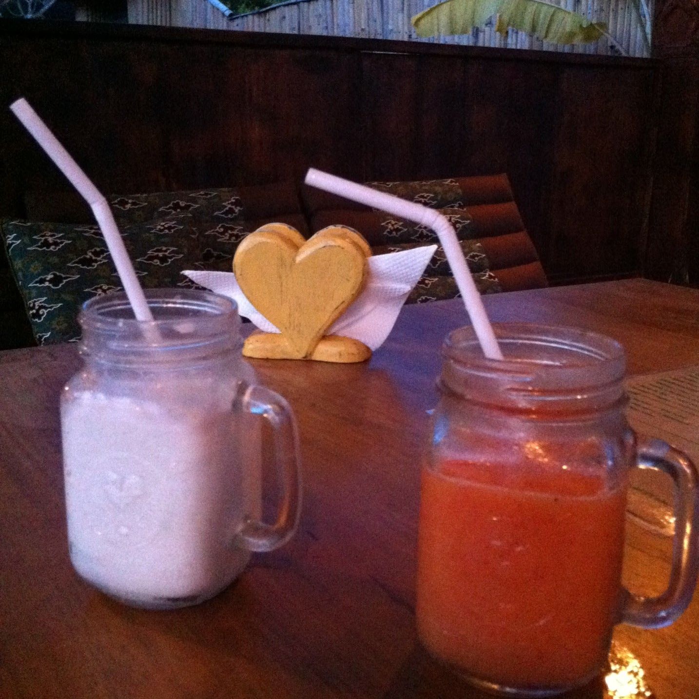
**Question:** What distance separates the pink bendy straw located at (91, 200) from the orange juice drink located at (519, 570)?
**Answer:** roughly 228 mm

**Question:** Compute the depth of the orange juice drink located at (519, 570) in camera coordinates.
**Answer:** roughly 443 mm

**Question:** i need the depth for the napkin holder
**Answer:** roughly 811 mm

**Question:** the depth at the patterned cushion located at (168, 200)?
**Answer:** roughly 1431 mm

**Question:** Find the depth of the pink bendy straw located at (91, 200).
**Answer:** roughly 494 mm

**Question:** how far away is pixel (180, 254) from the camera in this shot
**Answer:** roughly 1313 mm

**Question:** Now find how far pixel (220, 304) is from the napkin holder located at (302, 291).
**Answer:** roughly 289 mm

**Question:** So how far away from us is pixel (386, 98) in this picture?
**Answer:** roughly 1843 mm

